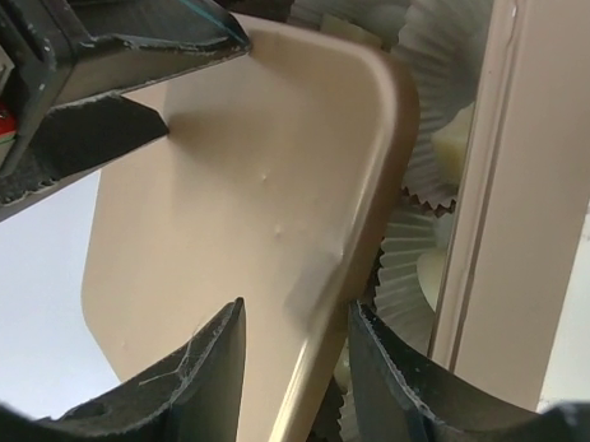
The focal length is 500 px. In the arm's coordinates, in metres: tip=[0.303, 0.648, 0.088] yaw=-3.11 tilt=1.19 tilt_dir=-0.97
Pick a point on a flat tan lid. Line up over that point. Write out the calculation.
Flat tan lid: pixel (254, 194)
Where the gripper would land: (304, 314)
Gap right in the image ≈ -0.026 m
Gap up in the image ≈ 0.039 m
Image right, in the arm's axes = (cos(yaw), sin(yaw)) = (cos(-3.11), sin(-3.11)) = (-1.000, -0.032)
Image up, in the arm's axes = (-sin(yaw), cos(yaw)) = (0.032, -1.000)
Move = gap right × image right + gap up × image up = -0.026 × (-1.000, -0.032) + 0.039 × (0.032, -1.000) = (0.027, -0.038) m
Goal = tip + move = (0.303, 0.648) + (0.027, -0.038) = (0.330, 0.610) m
Length of the move = √(0.027² + (-0.038)²) = 0.047 m
Lined up to begin with (within 0.02 m)? 0.047 ≥ 0.02, so no
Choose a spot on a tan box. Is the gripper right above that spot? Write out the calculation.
Tan box: pixel (547, 168)
Where the gripper would land: (304, 314)
Gap right in the image ≈ 0.056 m
Gap up in the image ≈ 0.040 m
Image right, in the arm's axes = (cos(yaw), sin(yaw)) = (cos(-3.11), sin(-3.11)) = (-1.000, -0.032)
Image up, in the arm's axes = (-sin(yaw), cos(yaw)) = (0.032, -1.000)
Move = gap right × image right + gap up × image up = 0.056 × (-1.000, -0.032) + 0.040 × (0.032, -1.000) = (-0.055, -0.042) m
Goal = tip + move = (0.303, 0.648) + (-0.055, -0.042) = (0.248, 0.606) m
Length of the move = √((-0.055)² + (-0.042)²) = 0.069 m
Lined up (within 0.02 m)? 0.069 ≥ 0.02, so no
